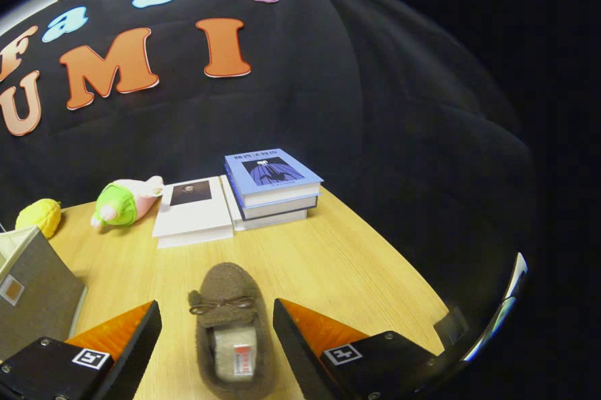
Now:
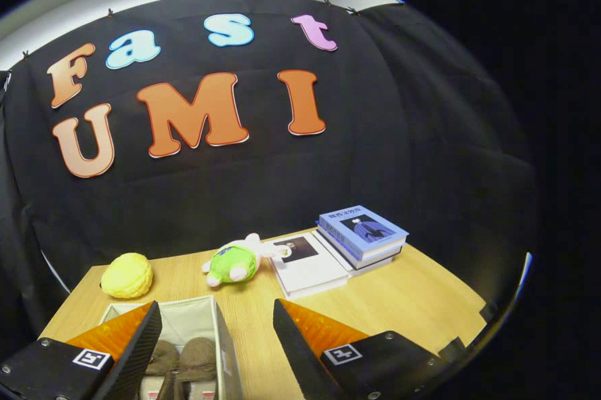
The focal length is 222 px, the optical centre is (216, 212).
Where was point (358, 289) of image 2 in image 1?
[245, 245]
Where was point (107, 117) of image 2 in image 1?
[36, 81]
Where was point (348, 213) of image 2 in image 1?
[259, 155]
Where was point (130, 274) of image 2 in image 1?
[34, 216]
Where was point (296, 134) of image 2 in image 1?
[213, 76]
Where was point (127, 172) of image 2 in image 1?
[51, 127]
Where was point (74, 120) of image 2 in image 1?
[13, 88]
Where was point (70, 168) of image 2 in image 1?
[10, 129]
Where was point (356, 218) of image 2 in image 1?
[264, 160]
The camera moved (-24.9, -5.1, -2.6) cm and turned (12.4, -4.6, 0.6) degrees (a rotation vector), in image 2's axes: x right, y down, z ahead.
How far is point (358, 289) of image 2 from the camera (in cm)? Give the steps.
In image 1: (245, 245)
Lens distortion: too large to triangulate
Depth ≈ 41.2 cm
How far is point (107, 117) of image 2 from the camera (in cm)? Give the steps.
In image 1: (36, 81)
Lens distortion: too large to triangulate
Depth ≈ 67.6 cm
